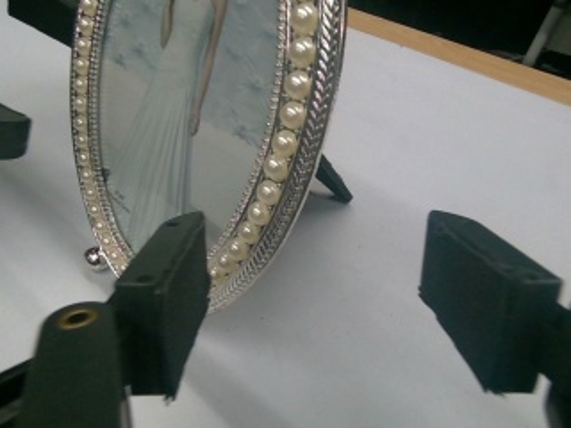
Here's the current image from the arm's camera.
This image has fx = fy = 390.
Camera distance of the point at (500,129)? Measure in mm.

295

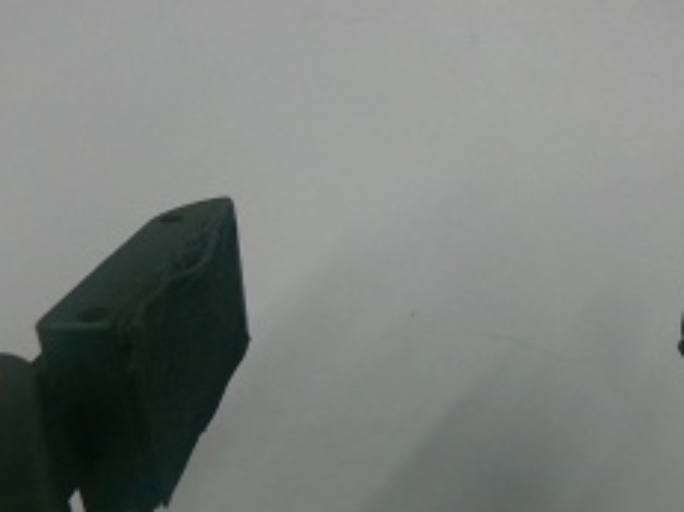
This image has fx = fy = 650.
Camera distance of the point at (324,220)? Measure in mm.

172

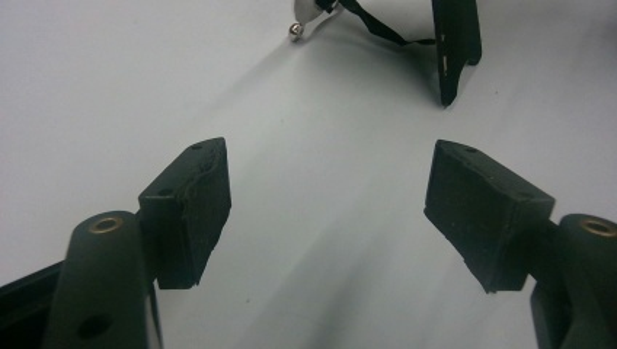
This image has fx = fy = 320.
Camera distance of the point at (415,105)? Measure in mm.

195

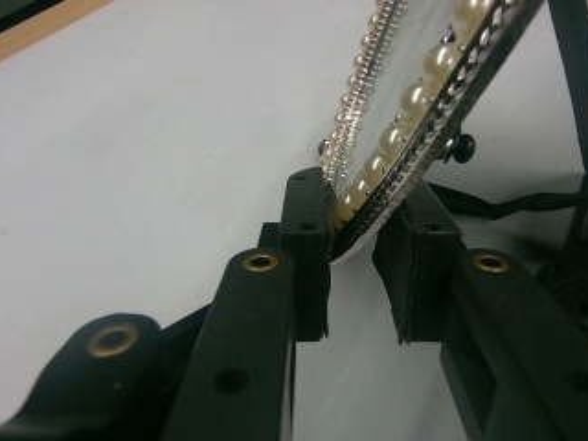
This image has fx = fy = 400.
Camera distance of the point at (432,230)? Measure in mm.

82

